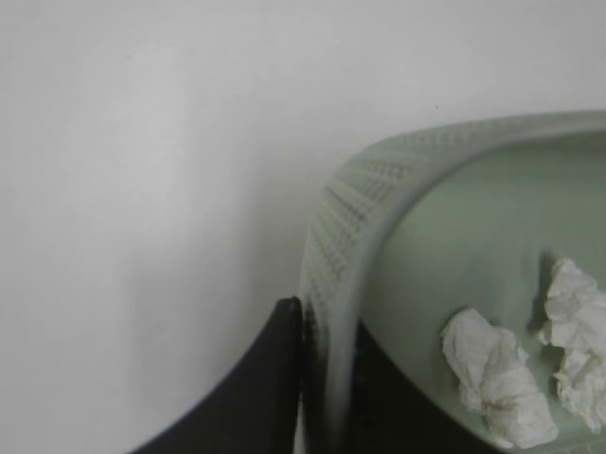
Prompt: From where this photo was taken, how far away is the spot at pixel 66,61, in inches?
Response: 7 inches.

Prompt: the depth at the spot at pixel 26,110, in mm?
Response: It's roughly 187 millimeters from the lens.

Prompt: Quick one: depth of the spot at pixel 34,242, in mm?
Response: 195 millimeters, roughly.

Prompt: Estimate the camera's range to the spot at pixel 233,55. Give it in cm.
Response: Roughly 20 centimeters.

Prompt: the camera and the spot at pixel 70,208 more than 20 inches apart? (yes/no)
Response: no

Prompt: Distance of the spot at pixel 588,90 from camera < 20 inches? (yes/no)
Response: yes

